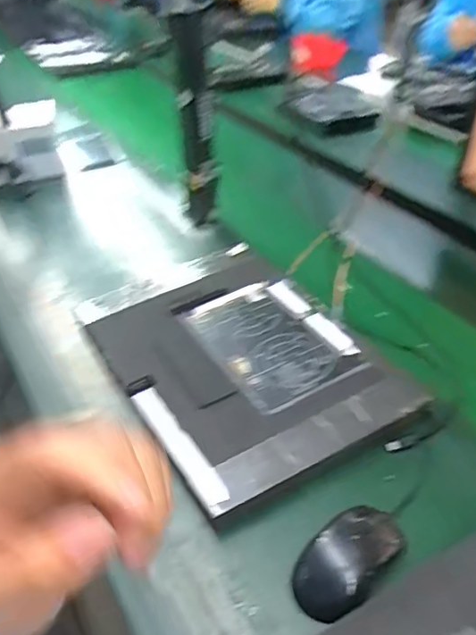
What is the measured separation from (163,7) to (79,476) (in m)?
0.667

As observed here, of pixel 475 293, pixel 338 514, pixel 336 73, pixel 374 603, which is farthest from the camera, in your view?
pixel 336 73

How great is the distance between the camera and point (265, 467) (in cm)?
49.4

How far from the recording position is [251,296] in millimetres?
695

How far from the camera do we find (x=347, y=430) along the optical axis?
1.703ft

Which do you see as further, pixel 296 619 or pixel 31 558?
pixel 296 619

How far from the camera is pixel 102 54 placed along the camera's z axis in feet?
5.429

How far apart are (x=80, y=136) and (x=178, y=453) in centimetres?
92.1

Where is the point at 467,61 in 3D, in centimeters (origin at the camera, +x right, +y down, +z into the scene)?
(59.5, -65.4, 147.9)

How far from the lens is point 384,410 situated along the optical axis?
0.542 m

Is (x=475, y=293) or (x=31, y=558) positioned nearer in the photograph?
(x=31, y=558)

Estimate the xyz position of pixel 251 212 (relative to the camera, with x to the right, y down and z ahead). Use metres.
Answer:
(0.024, -0.177, 0.960)

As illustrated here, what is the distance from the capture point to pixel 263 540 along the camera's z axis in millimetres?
463

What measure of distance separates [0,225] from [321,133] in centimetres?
71.3

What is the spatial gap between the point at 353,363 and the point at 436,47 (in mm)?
1228

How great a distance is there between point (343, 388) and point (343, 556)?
0.190 meters

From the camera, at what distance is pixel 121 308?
0.724 metres

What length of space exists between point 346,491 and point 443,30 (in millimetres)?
1419

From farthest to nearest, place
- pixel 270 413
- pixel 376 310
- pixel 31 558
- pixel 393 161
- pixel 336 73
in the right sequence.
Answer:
1. pixel 336 73
2. pixel 393 161
3. pixel 376 310
4. pixel 270 413
5. pixel 31 558

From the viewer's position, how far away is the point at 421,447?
1.732 ft

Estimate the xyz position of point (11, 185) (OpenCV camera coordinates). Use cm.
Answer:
(-42.4, -24.2, 106.4)

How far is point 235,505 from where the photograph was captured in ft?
1.538

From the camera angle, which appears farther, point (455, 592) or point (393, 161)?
point (393, 161)
